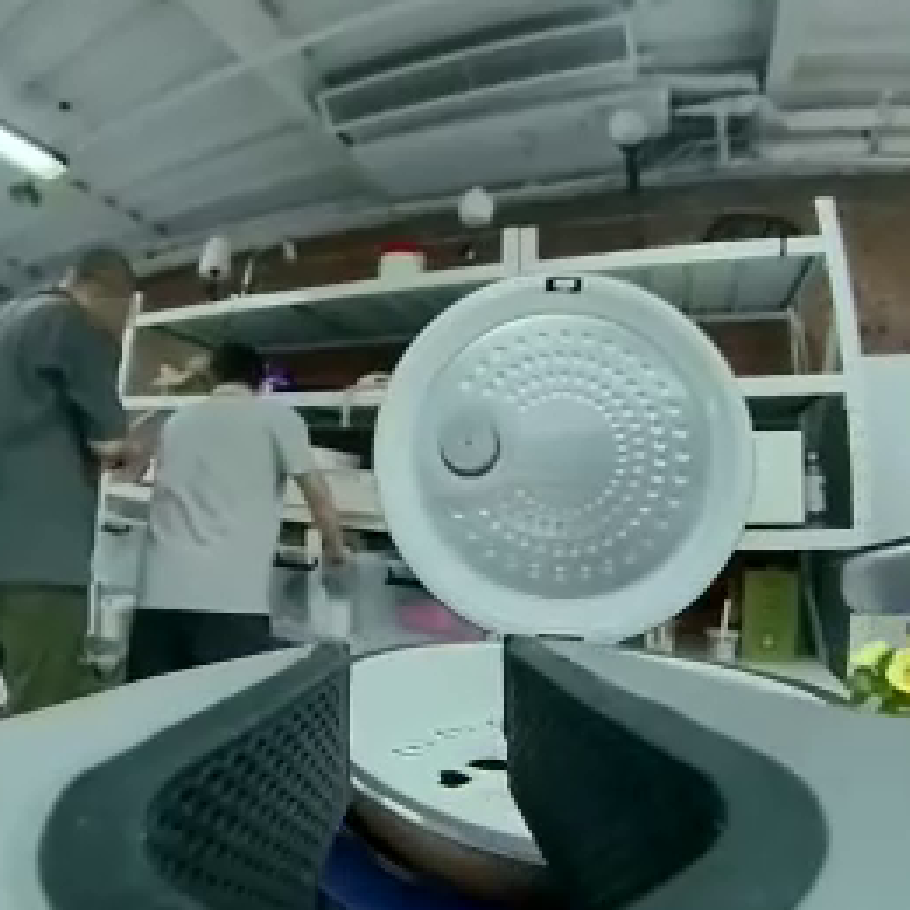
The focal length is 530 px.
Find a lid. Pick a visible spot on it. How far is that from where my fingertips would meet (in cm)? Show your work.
Where the fingertips would meet: pixel (457, 625), depth ≈ 11.0 cm
Lid: pixel (558, 460), depth ≈ 36.3 cm
Ahead = object depth − fingertip depth = 36.3 − 11.0 = 25.3 cm
Right of the fingertips ≈ 8.8 cm
Down from the fingertips ≈ 0.1 cm
Total distance = √(ahead² + right² + down²) = √(25.3² + 8.8² + 0.1²) = 26.8 cm
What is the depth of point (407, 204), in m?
2.579
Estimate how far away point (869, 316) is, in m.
1.732
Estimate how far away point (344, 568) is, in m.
1.640
